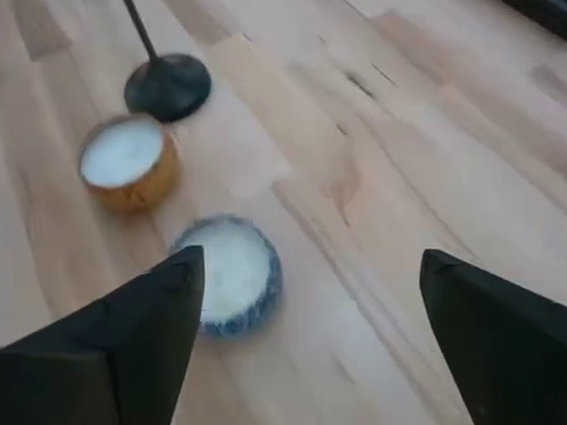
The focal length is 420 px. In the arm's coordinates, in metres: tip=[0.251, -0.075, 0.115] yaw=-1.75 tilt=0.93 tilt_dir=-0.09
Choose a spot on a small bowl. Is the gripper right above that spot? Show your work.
Small bowl: at (127, 191)
Where the gripper would land: (324, 362)
Offset right in the image ≈ -0.110 m
Offset up in the image ≈ 0.093 m
Image right, in the arm's axes = (cos(yaw), sin(yaw)) = (cos(-1.75), sin(-1.75)) = (-0.178, -0.984)
Image up, in the arm's axes = (-sin(yaw), cos(yaw)) = (0.984, -0.178)
Move = offset right × image right + offset up × image up = -0.110 × (-0.178, -0.984) + 0.093 × (0.984, -0.178) = (0.111, 0.092) m
New position = tip + move = (0.251, -0.075) + (0.111, 0.092) = (0.362, 0.017) m
Length of the move = √(0.111² + 0.092²) = 0.144 m
Lined up (within 0.02 m)? 0.144 ≥ 0.02, so no
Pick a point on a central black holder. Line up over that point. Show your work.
Central black holder: at (168, 83)
Where the gripper would land: (324, 362)
Offset right in the image ≈ -0.104 m
Offset up in the image ≈ 0.196 m
Image right, in the arm's axes = (cos(yaw), sin(yaw)) = (cos(-1.75), sin(-1.75)) = (-0.178, -0.984)
Image up, in the arm's axes = (-sin(yaw), cos(yaw)) = (0.984, -0.178)
Move = offset right × image right + offset up × image up = -0.104 × (-0.178, -0.984) + 0.196 × (0.984, -0.178) = (0.211, 0.067) m
New position = tip + move = (0.251, -0.075) + (0.211, 0.067) = (0.462, -0.008) m
Length of the move = √(0.211² + 0.067²) = 0.221 m
Lined up already (within 0.02 m)? 0.221 ≥ 0.02, so no
